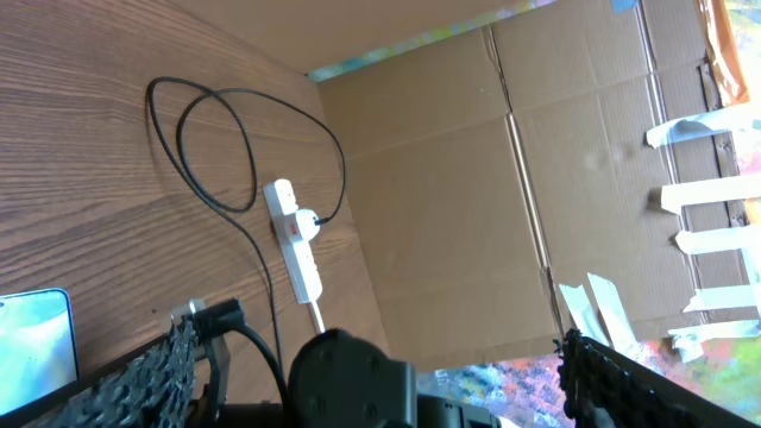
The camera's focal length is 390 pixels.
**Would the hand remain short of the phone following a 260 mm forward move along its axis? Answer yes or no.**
No

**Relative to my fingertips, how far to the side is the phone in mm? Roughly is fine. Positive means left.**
239

